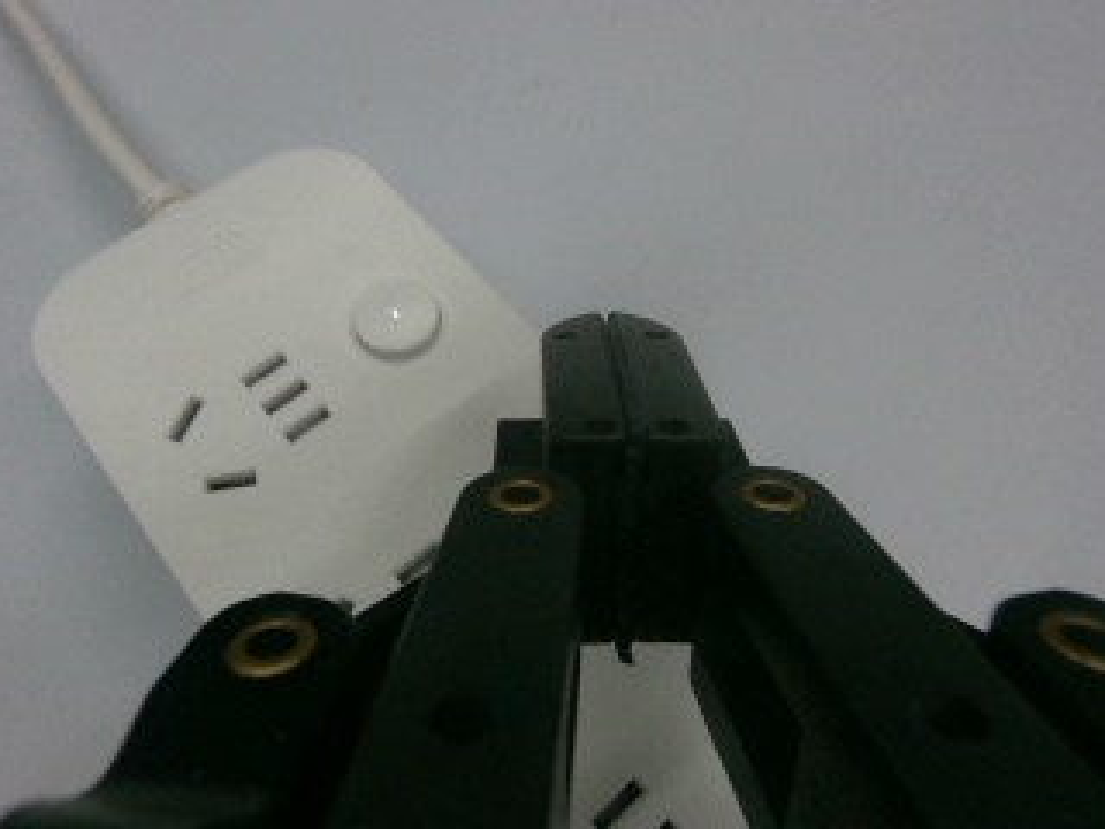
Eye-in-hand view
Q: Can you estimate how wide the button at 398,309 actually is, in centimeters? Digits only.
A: 1.5
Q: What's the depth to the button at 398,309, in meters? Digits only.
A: 0.128
